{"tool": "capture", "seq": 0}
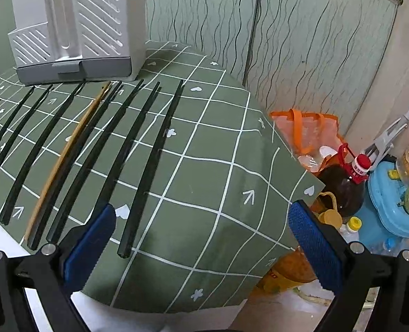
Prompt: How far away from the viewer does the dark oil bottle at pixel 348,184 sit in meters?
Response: 0.432 m

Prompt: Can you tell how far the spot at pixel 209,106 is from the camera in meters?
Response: 0.259 m

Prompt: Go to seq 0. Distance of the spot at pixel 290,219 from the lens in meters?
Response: 0.115 m

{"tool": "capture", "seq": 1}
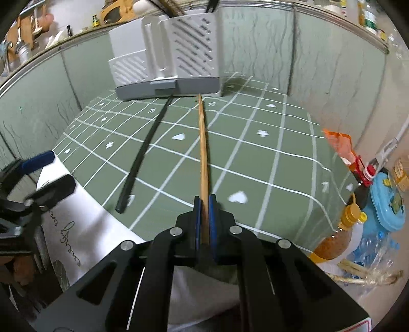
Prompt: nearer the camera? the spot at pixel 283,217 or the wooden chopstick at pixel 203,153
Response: The spot at pixel 283,217

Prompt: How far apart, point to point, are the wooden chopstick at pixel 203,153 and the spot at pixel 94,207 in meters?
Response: 0.137 m

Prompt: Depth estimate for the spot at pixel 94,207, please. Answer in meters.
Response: 0.137 m

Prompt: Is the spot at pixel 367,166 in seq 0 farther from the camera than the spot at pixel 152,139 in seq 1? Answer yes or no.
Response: Yes

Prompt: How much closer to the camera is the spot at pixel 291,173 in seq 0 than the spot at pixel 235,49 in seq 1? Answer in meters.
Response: 0.304 m

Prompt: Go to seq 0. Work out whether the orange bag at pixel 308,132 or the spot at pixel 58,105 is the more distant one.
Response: The orange bag at pixel 308,132

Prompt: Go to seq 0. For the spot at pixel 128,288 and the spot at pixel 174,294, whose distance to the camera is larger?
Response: The spot at pixel 174,294

